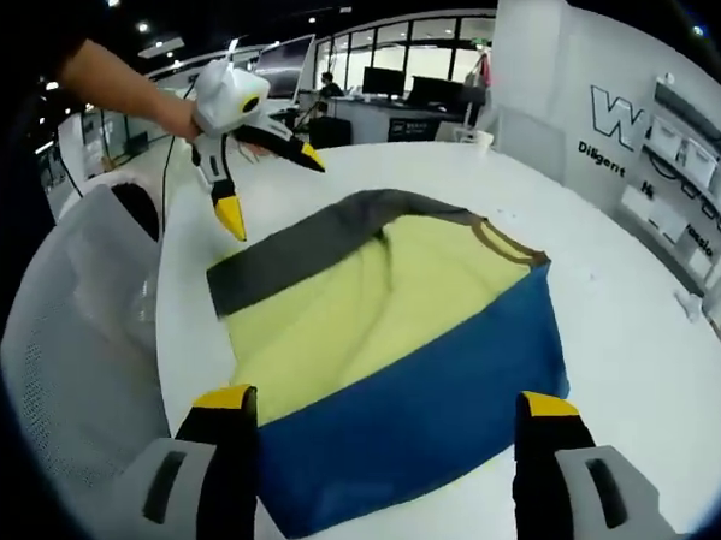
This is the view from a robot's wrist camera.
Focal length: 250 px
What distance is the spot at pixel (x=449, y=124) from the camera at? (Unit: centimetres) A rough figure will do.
208 centimeters
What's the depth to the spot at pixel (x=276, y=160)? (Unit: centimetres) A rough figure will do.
60 centimeters
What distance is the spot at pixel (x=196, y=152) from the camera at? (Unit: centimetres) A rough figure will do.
22 centimeters
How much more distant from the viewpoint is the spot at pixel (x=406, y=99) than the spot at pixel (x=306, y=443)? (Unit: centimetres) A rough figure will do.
216 centimeters
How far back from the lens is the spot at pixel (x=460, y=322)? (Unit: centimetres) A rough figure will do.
24 centimeters
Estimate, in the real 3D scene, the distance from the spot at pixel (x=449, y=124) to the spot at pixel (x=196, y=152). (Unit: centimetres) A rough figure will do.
248 centimeters
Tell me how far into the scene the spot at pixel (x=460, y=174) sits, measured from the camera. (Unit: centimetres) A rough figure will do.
58 centimeters
